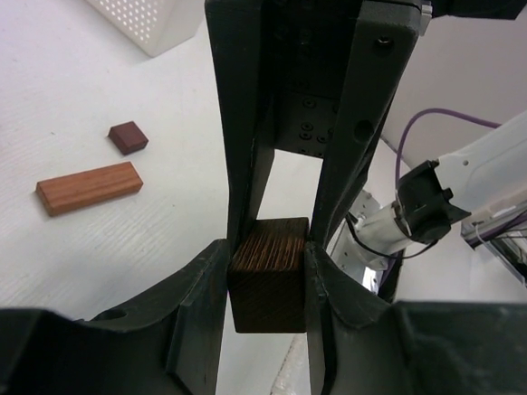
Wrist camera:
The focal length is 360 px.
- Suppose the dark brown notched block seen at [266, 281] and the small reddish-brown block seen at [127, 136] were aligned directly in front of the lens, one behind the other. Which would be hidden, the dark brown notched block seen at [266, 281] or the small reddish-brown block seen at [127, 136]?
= the small reddish-brown block
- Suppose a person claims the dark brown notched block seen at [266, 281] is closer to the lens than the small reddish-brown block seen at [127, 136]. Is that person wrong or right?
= right
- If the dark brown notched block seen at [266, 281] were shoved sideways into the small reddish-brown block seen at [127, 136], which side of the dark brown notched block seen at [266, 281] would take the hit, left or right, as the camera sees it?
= left
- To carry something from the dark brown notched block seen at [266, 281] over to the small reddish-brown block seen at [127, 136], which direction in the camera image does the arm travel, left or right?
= left
